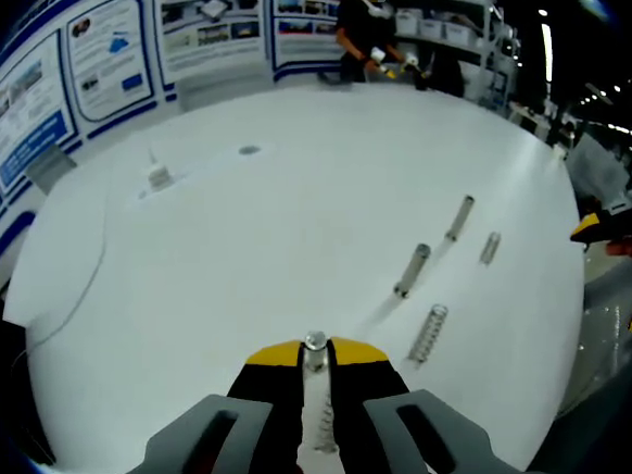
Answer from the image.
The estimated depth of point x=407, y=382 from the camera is 5.4 inches.
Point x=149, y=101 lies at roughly 49.2 inches from the camera.
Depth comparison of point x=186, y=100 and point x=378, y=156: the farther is point x=186, y=100.
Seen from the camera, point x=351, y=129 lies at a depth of 18.5 inches.
